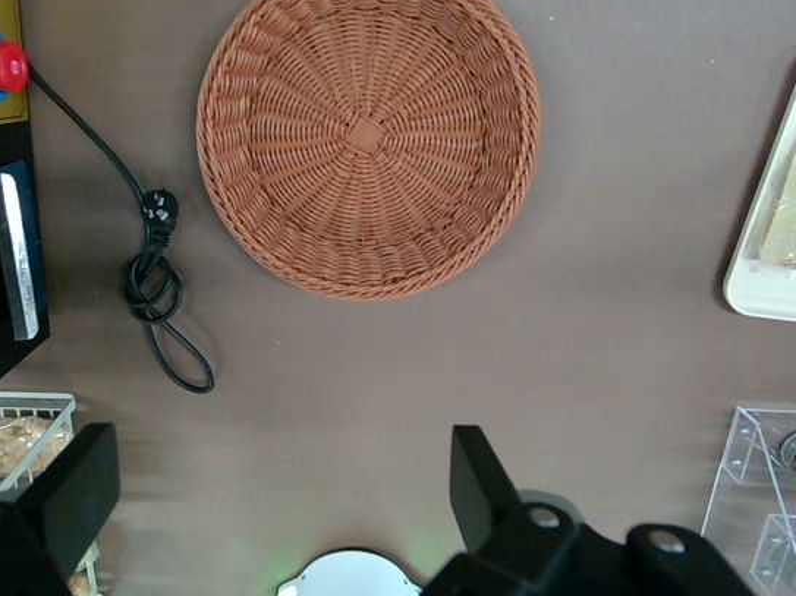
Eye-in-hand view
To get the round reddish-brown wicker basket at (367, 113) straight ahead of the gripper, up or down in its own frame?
Up.
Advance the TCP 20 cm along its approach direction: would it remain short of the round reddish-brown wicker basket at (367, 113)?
Yes.
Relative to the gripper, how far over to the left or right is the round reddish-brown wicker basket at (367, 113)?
Right 5 cm.
